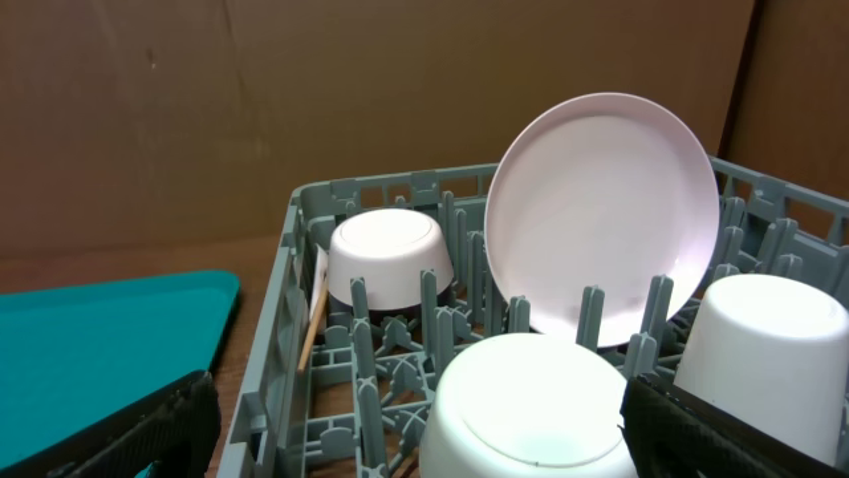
Q: is the small white cup near (764, 360) left of the jaws
A: nope
Q: Distance the end effector must still advance to draw even with the small white cup near (764, 360)? No need to be exact. Use a full sentence.
A: To be level with the small white cup near (764, 360), the gripper must still advance 9 cm.
Q: depth from camera for the grey lattice plastic dishwasher rack near (284, 442)
No need to be exact. Use a full sentence.
A: The depth of the grey lattice plastic dishwasher rack near (284, 442) is 23 cm.
Q: How far forward of the tool tip is the round pale pinkish-white plate near (602, 219), along the tool axis? No need to be exact. Use a full sentence.
A: The approach-axis offset between the TCP and the round pale pinkish-white plate near (602, 219) is 23 cm.
Q: Determine whether the grey lattice plastic dishwasher rack near (284, 442) is positioned to the right of the gripper in the frame.
A: nope
